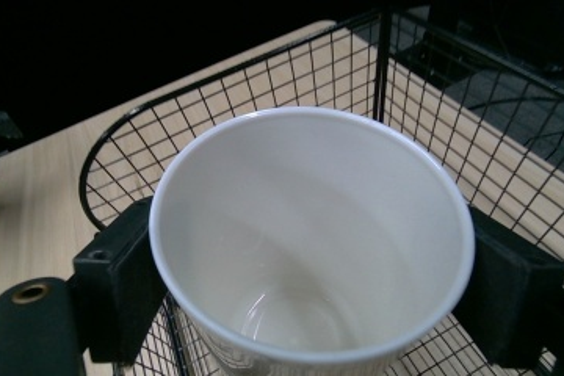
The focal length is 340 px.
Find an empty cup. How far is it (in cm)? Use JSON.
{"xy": [309, 235], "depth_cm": 11.9}
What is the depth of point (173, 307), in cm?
26.9
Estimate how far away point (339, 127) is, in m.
0.086
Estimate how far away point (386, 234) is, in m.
0.094
